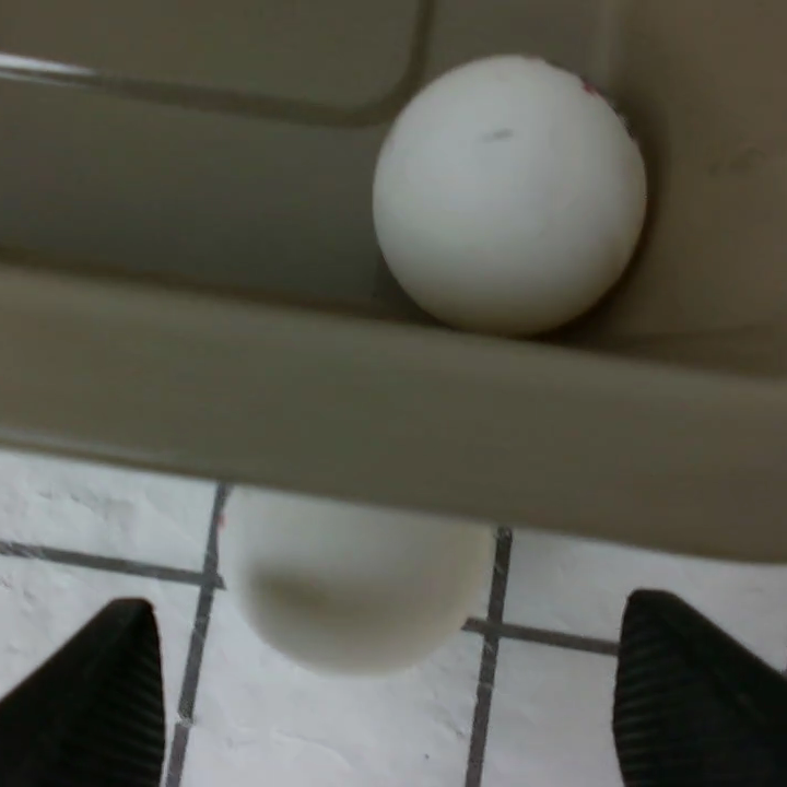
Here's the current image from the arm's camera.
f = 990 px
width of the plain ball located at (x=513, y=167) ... 39 millimetres
